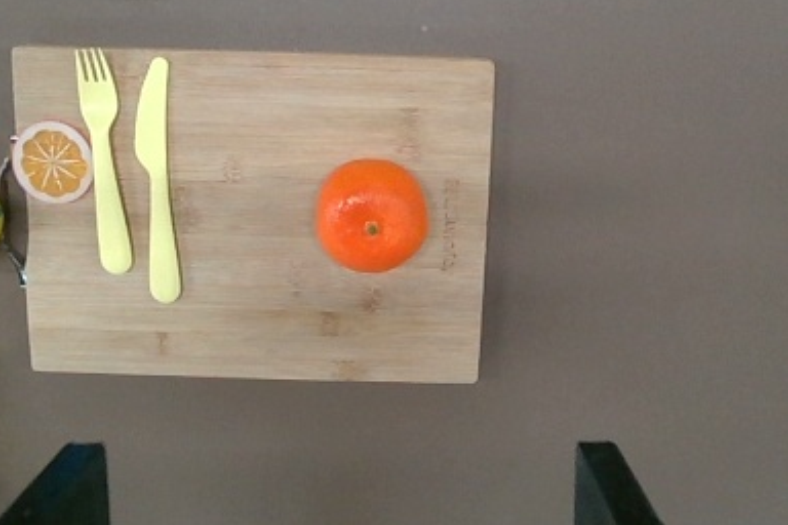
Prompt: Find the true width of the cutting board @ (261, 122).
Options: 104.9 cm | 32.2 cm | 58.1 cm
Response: 32.2 cm

